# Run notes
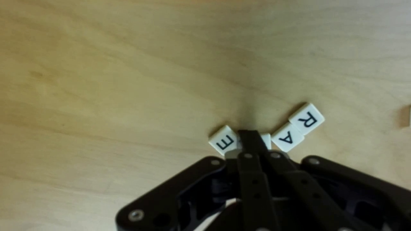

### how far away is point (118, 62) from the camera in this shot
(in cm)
I'd estimate 14.7 centimeters.

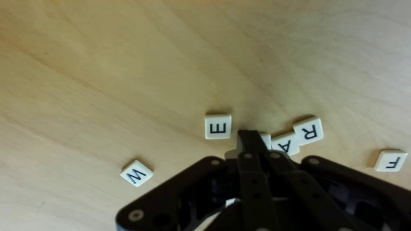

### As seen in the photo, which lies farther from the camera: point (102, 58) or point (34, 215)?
Point (34, 215) is further.

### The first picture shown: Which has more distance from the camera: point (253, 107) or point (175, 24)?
Point (253, 107), I'd say.

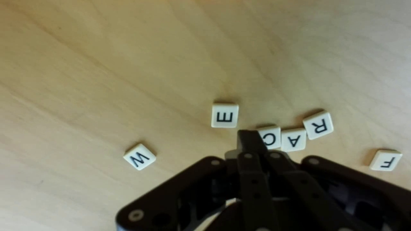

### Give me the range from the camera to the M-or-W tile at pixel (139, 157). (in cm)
It's roughly 18.4 centimeters from the lens.

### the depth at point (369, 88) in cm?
The depth is 16.5 centimeters.

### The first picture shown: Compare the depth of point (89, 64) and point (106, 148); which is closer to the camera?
It's point (89, 64).

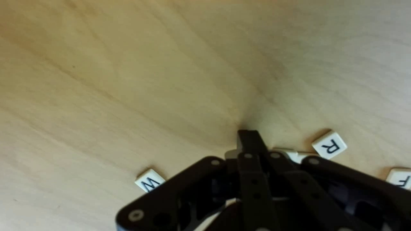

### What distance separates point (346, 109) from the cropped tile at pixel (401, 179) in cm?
Around 8.1 centimeters, point to point.

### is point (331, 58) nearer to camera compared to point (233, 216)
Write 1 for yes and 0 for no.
0

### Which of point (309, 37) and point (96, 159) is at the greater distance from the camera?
Point (96, 159) is the more distant one.

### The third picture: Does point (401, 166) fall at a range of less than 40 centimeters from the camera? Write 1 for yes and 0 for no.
1

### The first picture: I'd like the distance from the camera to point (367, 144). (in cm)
Maybe 18.2 centimeters.

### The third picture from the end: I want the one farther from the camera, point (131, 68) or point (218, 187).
Looks like point (131, 68).

